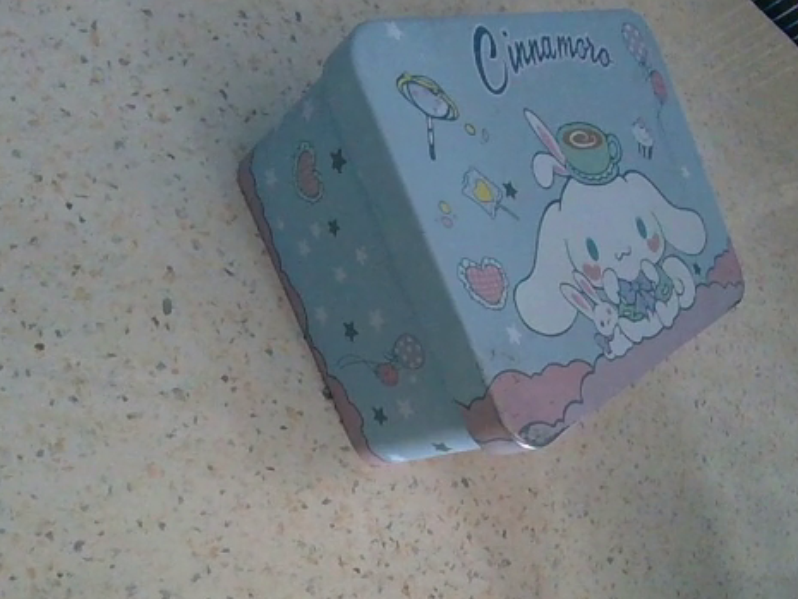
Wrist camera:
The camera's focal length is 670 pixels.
| the blue-grey cartoon tin box span across (centimeters) | 12.6 |
